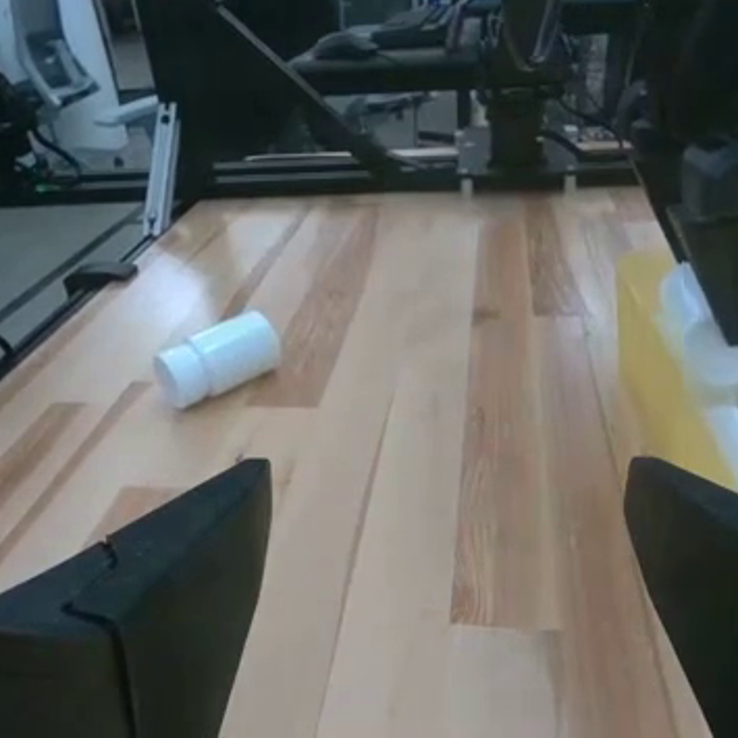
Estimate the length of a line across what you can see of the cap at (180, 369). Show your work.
Actual span ≈ 3.5 cm
Edge pixels: (173, 347), (192, 404)
Span in pixels = √((192 − 173)² + (404 − 347)²) = 60 px
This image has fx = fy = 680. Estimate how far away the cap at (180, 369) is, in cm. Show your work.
Distance from the camera = focal length × actual span / span in pixels = 680 × 3.5 / 60 = 39.7 cm
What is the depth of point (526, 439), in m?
0.363
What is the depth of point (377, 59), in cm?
117.3
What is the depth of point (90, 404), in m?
0.423
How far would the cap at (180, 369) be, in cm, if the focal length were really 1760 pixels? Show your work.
Distance from the camera = focal length × actual span / span in pixels = 1760 × 3.5 / 60 = 102.7 cm
